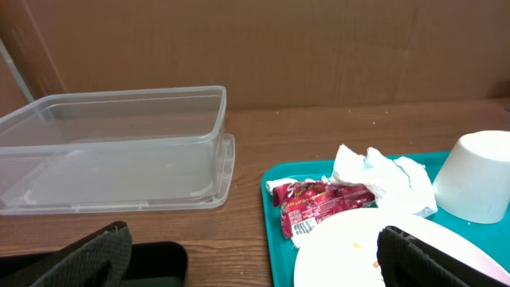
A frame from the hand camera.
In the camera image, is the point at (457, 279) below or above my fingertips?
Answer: Below
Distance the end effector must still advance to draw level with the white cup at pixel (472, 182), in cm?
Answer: Approx. 16.4 cm
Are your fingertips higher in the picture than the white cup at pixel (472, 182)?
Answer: No
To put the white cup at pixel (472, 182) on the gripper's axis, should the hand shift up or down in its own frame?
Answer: Down
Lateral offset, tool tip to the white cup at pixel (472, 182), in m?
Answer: Right 0.237 m
